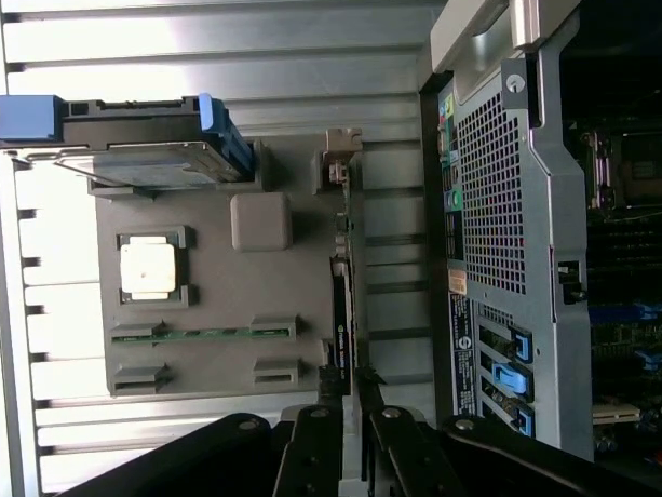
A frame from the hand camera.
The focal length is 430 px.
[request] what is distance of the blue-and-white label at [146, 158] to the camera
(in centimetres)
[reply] ~22.0 centimetres
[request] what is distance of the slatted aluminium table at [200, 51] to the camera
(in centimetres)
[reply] ~35.0 centimetres
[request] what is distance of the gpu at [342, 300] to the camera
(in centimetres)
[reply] ~27.6 centimetres
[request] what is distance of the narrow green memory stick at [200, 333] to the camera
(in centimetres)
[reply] ~33.5 centimetres
